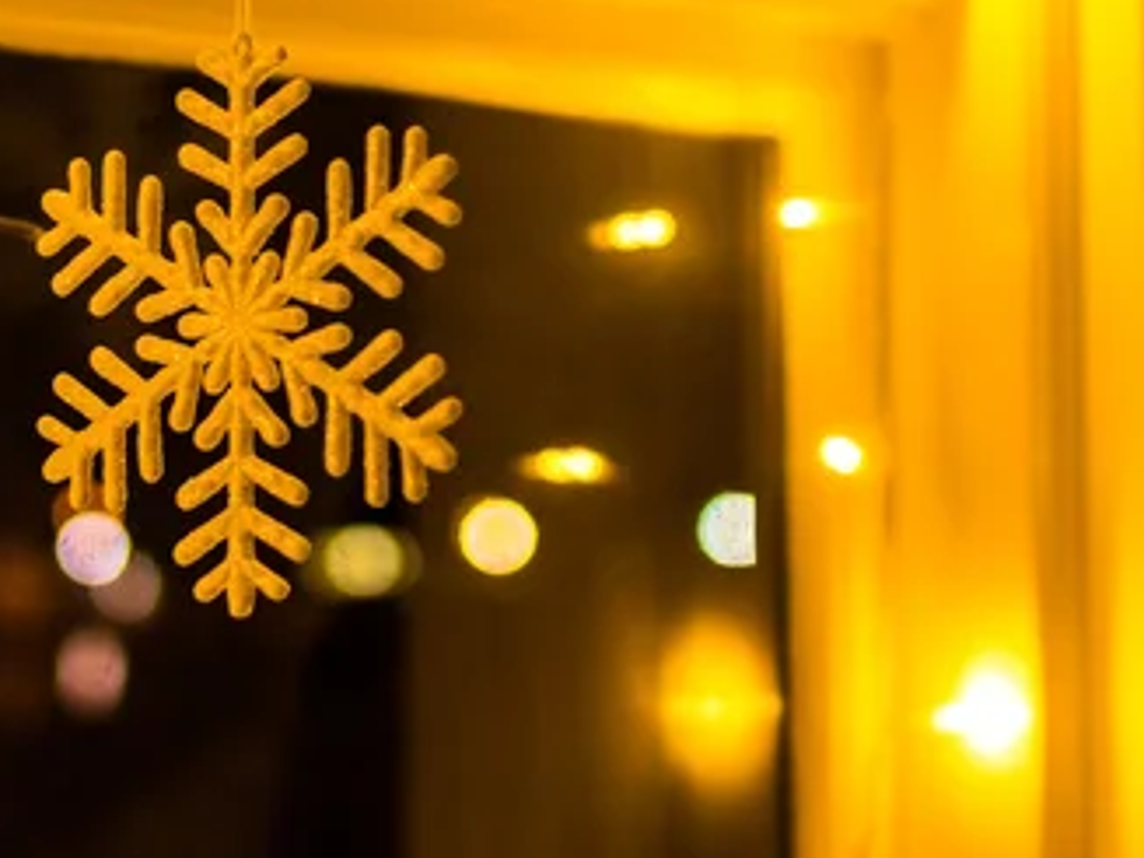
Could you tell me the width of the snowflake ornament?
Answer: 90 mm.
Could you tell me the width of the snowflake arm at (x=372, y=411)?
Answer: 35 mm.
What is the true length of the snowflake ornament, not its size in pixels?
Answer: 130 mm.
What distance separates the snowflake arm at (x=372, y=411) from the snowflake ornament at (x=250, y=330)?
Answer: 34 mm.
